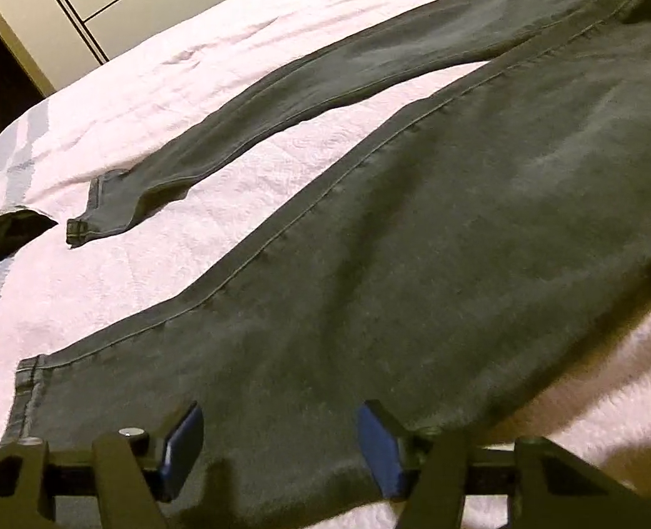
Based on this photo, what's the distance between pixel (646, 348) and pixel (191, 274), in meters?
About 0.247 meters
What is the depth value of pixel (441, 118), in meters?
About 0.260 meters
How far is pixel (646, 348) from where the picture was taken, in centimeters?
About 14.9 centimeters
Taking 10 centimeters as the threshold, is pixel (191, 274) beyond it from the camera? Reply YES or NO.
YES
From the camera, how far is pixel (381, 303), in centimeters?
About 19.9 centimeters
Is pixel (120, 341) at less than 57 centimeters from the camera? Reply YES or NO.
YES
